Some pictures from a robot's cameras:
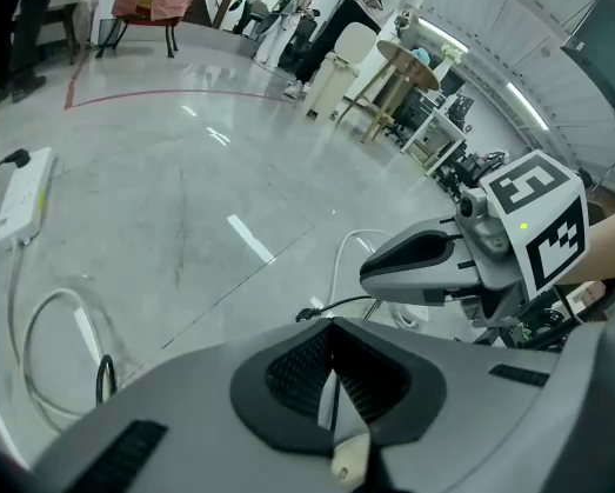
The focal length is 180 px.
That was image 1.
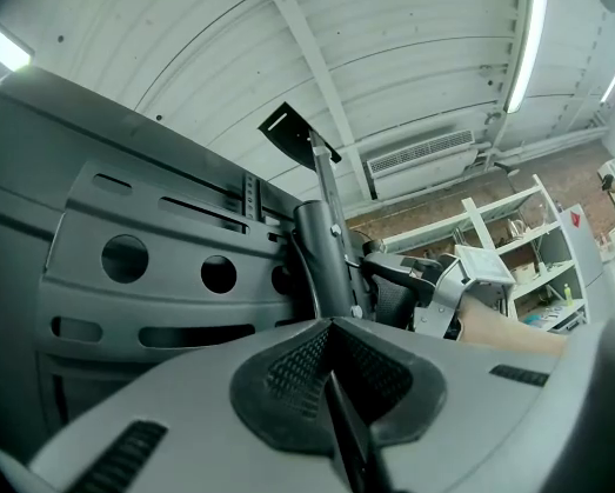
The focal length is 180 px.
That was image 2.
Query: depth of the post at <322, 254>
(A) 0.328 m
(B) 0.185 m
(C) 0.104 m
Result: (B)
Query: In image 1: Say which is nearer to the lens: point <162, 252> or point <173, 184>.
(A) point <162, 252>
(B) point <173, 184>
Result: (A)
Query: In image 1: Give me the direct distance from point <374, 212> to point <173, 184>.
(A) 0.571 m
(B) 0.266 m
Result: (A)
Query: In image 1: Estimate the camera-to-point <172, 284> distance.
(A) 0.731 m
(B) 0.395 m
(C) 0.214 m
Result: (C)
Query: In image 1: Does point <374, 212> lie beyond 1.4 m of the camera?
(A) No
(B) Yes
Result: (A)
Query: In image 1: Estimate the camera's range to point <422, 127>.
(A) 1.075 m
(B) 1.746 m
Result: (B)
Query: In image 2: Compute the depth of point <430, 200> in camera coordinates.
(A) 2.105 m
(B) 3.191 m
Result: (A)
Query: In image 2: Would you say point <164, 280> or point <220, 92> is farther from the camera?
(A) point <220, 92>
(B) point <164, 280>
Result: (A)
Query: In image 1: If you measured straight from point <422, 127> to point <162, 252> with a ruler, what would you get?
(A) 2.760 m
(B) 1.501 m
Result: (A)
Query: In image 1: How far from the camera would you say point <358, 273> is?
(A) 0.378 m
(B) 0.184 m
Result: (A)
